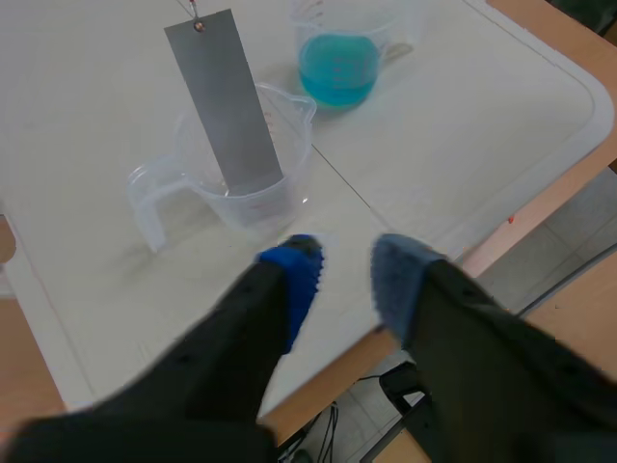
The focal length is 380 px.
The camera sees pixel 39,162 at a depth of 13.6 in.
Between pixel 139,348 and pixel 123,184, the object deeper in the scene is pixel 123,184.
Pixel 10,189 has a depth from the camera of 13.2 in.
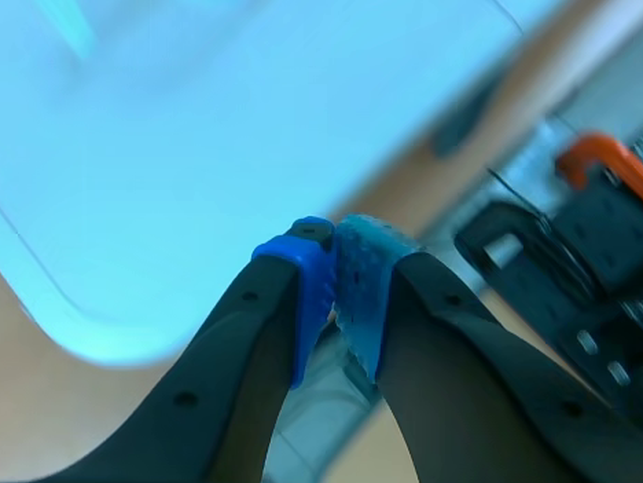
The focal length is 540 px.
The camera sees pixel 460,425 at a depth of 3.3 in.
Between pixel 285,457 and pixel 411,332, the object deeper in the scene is pixel 285,457.
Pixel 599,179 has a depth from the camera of 17.5 in.
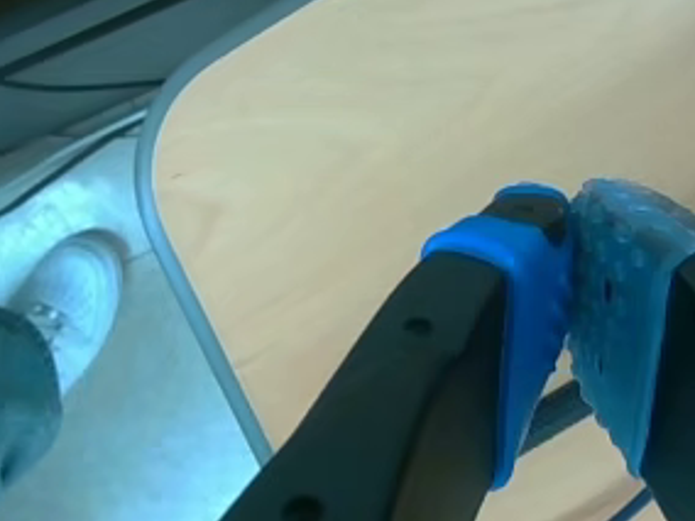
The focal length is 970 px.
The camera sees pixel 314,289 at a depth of 14.5 in.
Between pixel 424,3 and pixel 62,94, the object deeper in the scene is pixel 62,94.
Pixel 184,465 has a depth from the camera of 45.6 in.
